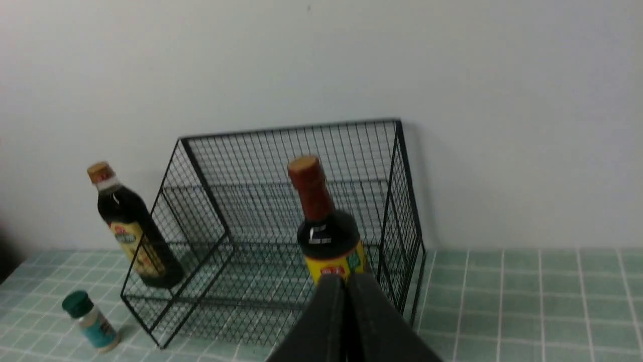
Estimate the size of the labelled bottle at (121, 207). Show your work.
True size ≈ 23.8 cm
Edges: (95, 164), (170, 288)
Size in the image = √((170 - 95)² + (288 - 164)²) = 145 px
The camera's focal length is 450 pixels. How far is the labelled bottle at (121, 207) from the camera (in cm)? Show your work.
Depth = focal length · true size / size in the image = 450 · 23.8 / 145 = 73.9 cm
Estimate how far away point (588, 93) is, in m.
0.51
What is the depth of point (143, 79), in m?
0.69
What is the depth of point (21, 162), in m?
0.88
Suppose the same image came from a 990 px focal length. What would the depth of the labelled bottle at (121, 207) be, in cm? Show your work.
Depth = focal length · true size / size in the image = 990 · 23.8 / 145 = 162.5 cm
